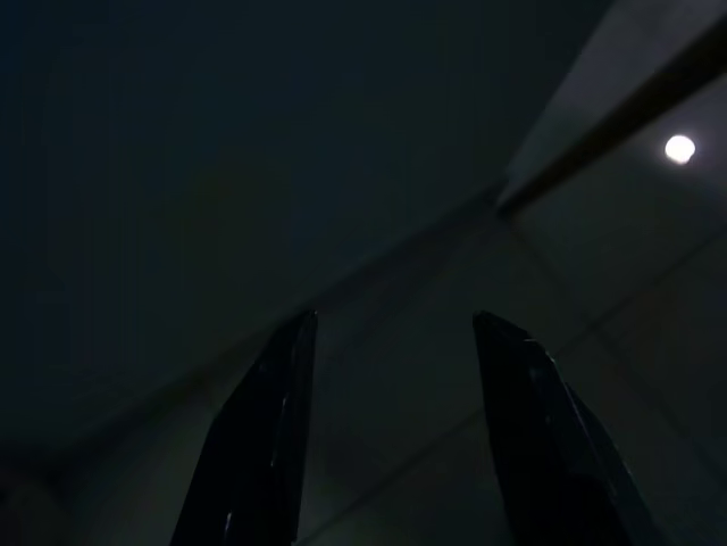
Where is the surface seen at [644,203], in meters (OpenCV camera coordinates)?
(0.532, -0.136, 0.858)

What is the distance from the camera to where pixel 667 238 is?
2.754ft

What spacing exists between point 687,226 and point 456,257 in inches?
17.81

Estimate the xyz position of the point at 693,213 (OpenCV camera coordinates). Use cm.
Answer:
(62.7, -11.7, 85.9)

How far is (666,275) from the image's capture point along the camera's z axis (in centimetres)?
81.8

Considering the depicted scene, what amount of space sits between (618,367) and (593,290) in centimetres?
13.6

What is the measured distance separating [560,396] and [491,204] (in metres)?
0.798

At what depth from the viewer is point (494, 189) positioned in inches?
32.91

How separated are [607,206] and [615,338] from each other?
0.816 feet

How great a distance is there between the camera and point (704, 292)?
2.670ft

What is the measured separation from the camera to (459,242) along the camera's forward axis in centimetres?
81.4

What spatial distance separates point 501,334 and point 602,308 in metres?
0.799

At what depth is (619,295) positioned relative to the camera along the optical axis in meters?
0.801

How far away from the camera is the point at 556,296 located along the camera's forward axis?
0.792 m

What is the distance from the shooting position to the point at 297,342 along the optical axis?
0.305 ft

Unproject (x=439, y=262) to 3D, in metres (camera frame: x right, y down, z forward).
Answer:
(0.132, -0.022, 0.803)

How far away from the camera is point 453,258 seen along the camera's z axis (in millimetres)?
806

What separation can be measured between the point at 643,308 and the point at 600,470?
86.4 cm
